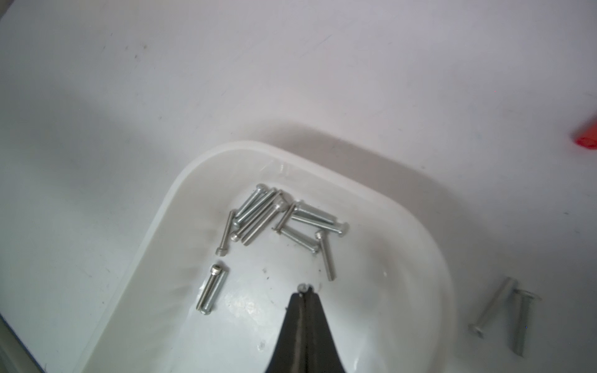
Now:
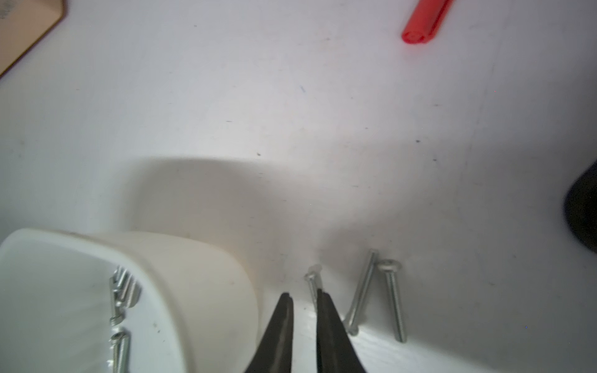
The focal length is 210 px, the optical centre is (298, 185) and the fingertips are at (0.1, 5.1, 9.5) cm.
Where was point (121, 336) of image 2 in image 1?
[221, 269]
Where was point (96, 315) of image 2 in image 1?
[207, 239]
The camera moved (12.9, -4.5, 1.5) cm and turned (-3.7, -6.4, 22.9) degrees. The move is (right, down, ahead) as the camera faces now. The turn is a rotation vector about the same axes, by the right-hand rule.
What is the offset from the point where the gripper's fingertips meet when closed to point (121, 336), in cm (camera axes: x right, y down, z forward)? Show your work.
In image 1: (221, 269)
Lens distortion: small
Without the rotation = (221, 269) rotated by (3.7, 6.4, -22.9) degrees = (281, 270)
Parallax in x = 281 − 121 = 160 px
Pixels from centre = 281 − 298 = -17 px
Depth = (focal length × move right − pixels from centre × move ahead) ÷ parallax = (210 × 12.9 − (-17) × 1.5) ÷ 160 = (2709 − (-25.5)) ÷ 160 = 2734.5 ÷ 160 = 17.1 cm
Right of the camera ≈ -14.5 cm
Down from the camera ≈ 11.5 cm
Offset = (right, down, depth) − fingertips = (-14.5, 11.5, 17.1) − (0.1, 5.1, 9.5) = (-14.6, 6.4, 7.6) cm
Would closing now pinch that exact spot? no
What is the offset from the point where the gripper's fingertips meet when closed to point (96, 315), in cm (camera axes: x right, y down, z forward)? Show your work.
In image 1: (207, 239)
Lens distortion: small
Without the rotation = (207, 239) rotated by (3.7, 6.4, -22.9) degrees = (258, 248)
Parallax in x = 258 − 96 = 162 px
Pixels from centre = 258 − 298 = -40 px
Depth = (focal length × move right − pixels from centre × move ahead) ÷ parallax = (210 × 12.9 − (-40) × 1.5) ÷ 162 = (2709 − (-60)) ÷ 162 = 2769 ÷ 162 = 17.1 cm
Right of the camera ≈ -16.5 cm
Down from the camera ≈ 9.9 cm
Offset = (right, down, depth) − fingertips = (-16.5, 9.9, 17.1) − (0.1, 5.1, 9.5) = (-16.6, 4.8, 7.6) cm
Would closing now pinch that exact spot? no
